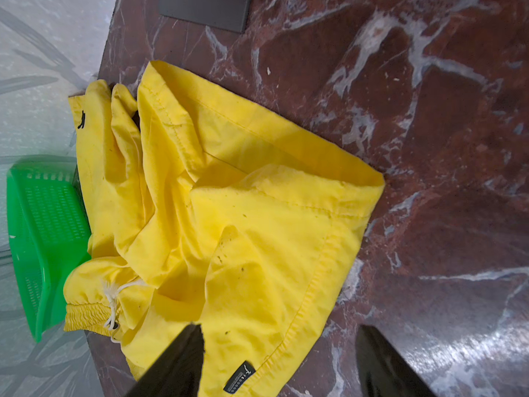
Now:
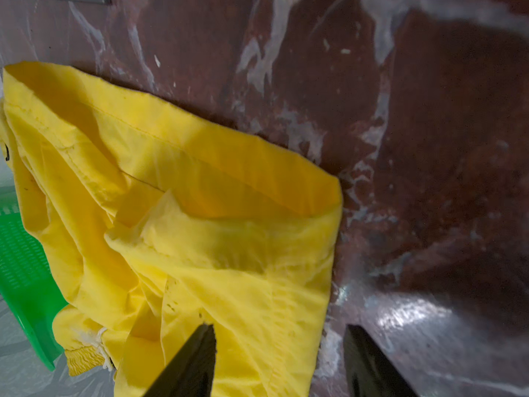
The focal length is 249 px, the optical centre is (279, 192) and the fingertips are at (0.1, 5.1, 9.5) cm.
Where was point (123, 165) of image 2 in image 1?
[209, 147]
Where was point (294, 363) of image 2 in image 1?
[322, 297]
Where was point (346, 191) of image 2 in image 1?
[384, 156]
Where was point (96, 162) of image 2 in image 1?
[193, 140]
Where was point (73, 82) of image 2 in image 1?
[187, 83]
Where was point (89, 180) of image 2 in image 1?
[185, 151]
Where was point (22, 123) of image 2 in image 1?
[144, 101]
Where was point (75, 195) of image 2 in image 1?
[161, 161]
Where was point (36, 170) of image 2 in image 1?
[143, 135]
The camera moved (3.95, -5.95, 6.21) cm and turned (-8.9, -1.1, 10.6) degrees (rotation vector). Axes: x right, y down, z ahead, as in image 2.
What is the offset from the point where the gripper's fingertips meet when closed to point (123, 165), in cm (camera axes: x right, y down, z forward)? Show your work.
Same point in image 1: (209, 147)
Lens distortion: small
Without the rotation = (209, 147) rotated by (8.9, 1.1, -10.6) degrees = (201, 120)
Parallax in x = 201 − 123 = 78 px
Pixels from centre = 201 − 279 = -78 px
Depth = (focal length × move right − pixels from centre × move ahead) / parallax = (249 × 3.95 − (-78) × 6.21) / 78 = (983.55 − (-484.38)) / 78 = 1467.93 / 78 = 18.8 cm
Right of the camera = (x − centre x) × depth / focal length = (123 − 279) × 18.8 / 249 = -11.8 cm
Down from the camera = (y − centre y) × depth / focal length = (165 − 192) × 18.8 / 249 = -2.0 cm
Offset = (right, down, depth) − fingertips = (-11.8, -2.0, 18.8) − (0.1, 5.1, 9.5) = (-11.9, -7.1, 9.3) cm
Is that point where the fingertips would close? no
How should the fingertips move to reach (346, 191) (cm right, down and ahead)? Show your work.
Same point in image 1: (384, 156)
Lens distortion: small
Without the rotation = (384, 156) rotated by (8.9, 1.1, -10.6) degrees = (382, 95)
Parallax in y = 95 − 191 = -96 px
Pixels from centre = 95 − 192 = -97 px
Depth = (focal length × move down − pixels from centre × move ahead) / parallax = (249 × (-5.95) − (-97) × 6.21) / (-96) = (-1481.55 − (-602.37)) / (-96) = -879.18 / (-96) = 9.2 cm
Right of the camera = (x − centre x) × depth / focal length = (346 − 279) × 9.2 / 249 = 2.5 cm
Down from the camera = (y − centre y) × depth / focal length = (191 − 192) × 9.2 / 249 = 0.0 cm
Offset = (right, down, depth) − fingertips = (2.5, 0.0, 9.2) − (0.1, 5.1, 9.5) = (2.4, -5.1, -0.3) cm
Is that point where the fingertips would close? no
